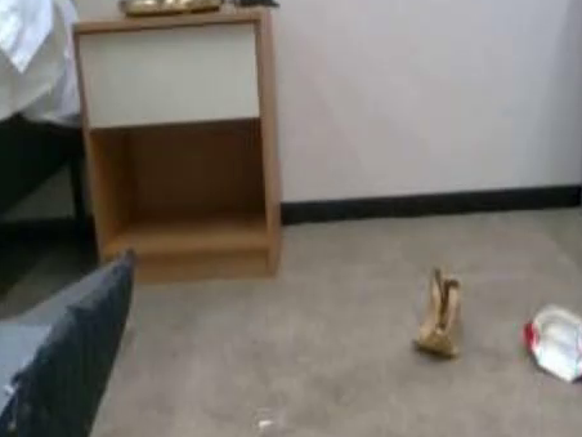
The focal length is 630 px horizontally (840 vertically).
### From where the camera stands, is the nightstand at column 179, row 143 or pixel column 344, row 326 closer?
pixel column 344, row 326

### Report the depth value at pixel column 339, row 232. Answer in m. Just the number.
1.65

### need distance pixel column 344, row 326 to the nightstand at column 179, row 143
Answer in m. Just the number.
0.69

